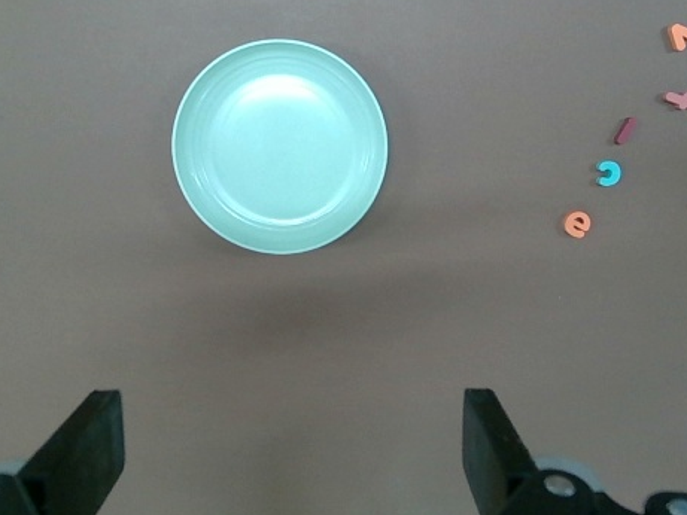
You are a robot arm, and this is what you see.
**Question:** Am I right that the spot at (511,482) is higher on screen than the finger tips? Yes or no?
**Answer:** No.

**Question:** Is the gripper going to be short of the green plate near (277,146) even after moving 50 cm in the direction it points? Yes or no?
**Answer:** No.

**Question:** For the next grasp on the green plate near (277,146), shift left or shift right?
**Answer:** left

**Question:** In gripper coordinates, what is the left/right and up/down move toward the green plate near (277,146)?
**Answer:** 4.1 cm left, 6.3 cm up.

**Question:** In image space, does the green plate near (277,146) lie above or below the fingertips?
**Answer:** Above.

